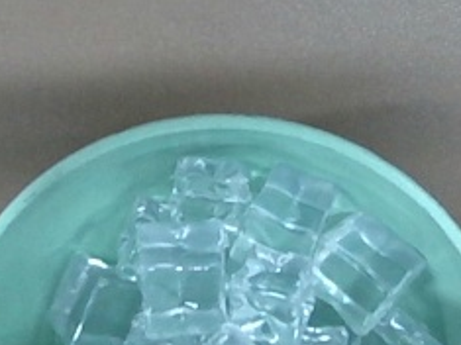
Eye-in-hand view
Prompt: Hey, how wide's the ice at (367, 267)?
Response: 2.5 cm

